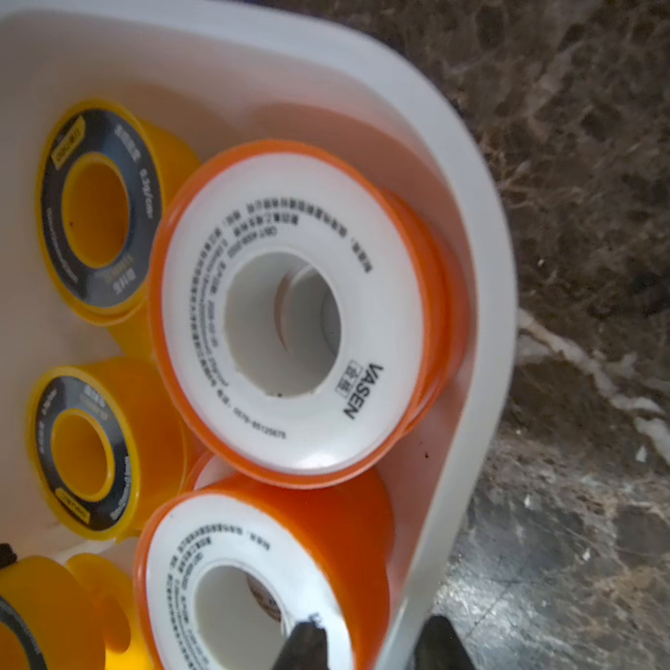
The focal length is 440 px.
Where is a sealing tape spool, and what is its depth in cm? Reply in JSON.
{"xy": [287, 413], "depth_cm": 10.2}
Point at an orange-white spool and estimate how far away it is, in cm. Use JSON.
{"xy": [257, 558], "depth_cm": 10.8}
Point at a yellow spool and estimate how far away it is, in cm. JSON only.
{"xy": [21, 617], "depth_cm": 13.6}
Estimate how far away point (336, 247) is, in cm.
9.2
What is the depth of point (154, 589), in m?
0.12
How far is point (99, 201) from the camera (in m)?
0.13
